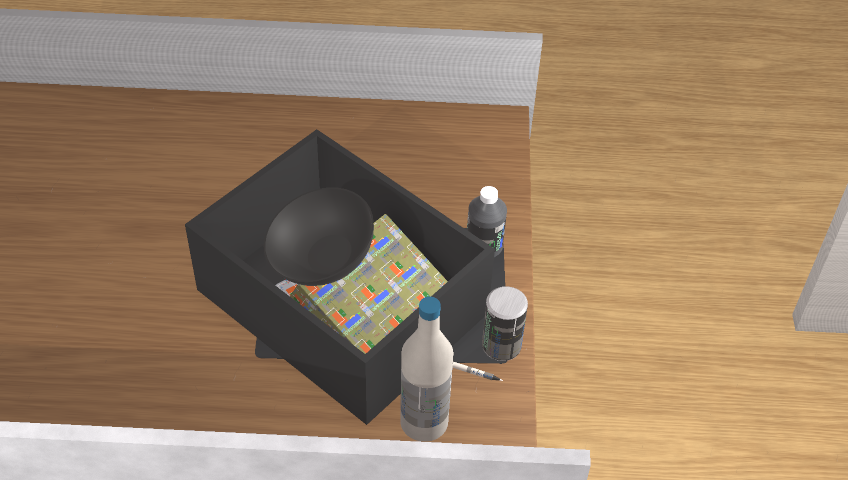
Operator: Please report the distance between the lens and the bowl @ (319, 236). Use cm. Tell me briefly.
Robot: Somewhere near 199 centimetres.
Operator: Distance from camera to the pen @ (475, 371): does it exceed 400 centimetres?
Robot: nope
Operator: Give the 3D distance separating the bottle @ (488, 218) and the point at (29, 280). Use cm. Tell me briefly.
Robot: ~80 centimetres
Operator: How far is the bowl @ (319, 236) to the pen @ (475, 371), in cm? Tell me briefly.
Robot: Around 34 centimetres.
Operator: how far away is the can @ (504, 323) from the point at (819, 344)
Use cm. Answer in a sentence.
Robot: The distance is about 125 centimetres.
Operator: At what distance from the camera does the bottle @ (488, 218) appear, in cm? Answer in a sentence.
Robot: I'd estimate 206 centimetres.
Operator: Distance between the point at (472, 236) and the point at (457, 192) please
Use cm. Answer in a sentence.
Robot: They're about 31 centimetres apart.
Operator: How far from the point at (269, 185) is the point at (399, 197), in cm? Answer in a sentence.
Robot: I'd say 23 centimetres.
